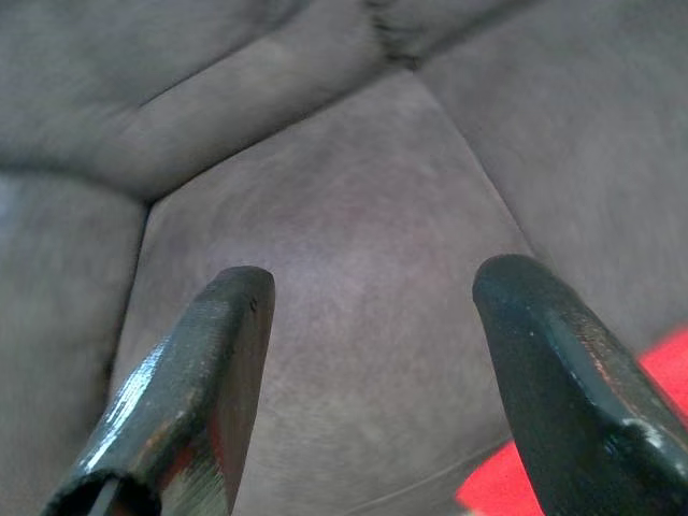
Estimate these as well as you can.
<question>Please tell me the depth of pixel 389,474 as seen from the camera. Tell me briefly.</question>
<answer>34.9 cm or so.</answer>
<question>Can you tell me whether pixel 460,325 or pixel 376,31 is closer to the camera? Answer in a sentence.</question>
<answer>That would be pixel 460,325.</answer>
<question>Depth reading at pixel 506,361? Tell me briefly.</question>
<answer>Maybe 8.5 cm.</answer>
<question>Estimate, in the real 3D scene, the distance from pixel 321,463 to pixel 460,325. Tell me briefly.</question>
<answer>Roughly 16.6 cm in a straight line.</answer>
<question>quick check: pixel 399,74 or pixel 321,463 closer to cam? Answer in a sentence.</question>
<answer>Pixel 321,463 is nearer the lens.</answer>
<question>is the camera less than 100 cm away from pixel 54,483
Yes or no?</question>
<answer>yes</answer>
